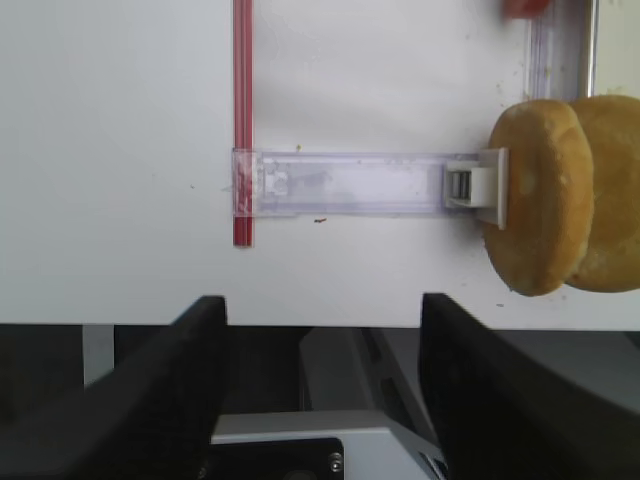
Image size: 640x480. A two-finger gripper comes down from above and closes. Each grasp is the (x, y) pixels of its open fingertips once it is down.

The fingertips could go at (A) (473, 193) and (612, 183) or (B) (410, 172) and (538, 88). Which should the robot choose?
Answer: A

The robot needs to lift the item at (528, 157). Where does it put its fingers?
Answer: [[477, 150], [603, 243]]

